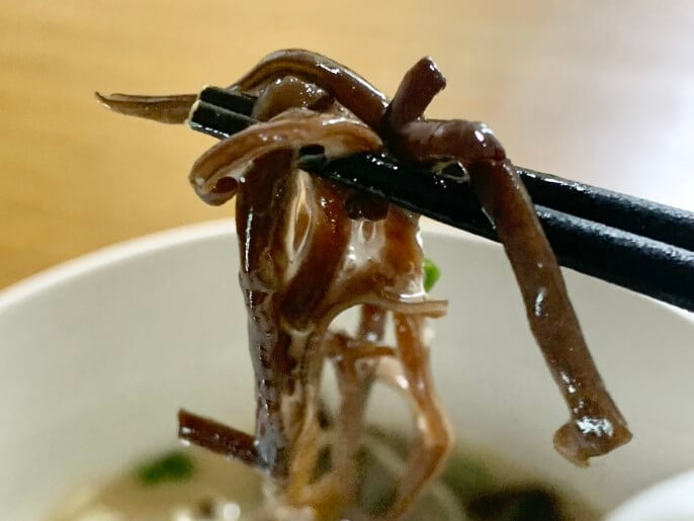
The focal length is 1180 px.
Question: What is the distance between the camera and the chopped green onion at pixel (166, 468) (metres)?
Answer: Around 0.216 m.

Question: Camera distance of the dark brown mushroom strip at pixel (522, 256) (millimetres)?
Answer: The dark brown mushroom strip at pixel (522, 256) sits about 125 mm away.

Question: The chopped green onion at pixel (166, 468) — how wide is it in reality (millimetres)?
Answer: Probably around 5 mm.

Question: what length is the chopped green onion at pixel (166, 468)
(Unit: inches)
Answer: Somewhere around 0.4 in.

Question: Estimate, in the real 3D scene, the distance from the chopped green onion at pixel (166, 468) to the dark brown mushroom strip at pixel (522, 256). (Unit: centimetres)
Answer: I'd say 11.1 cm.

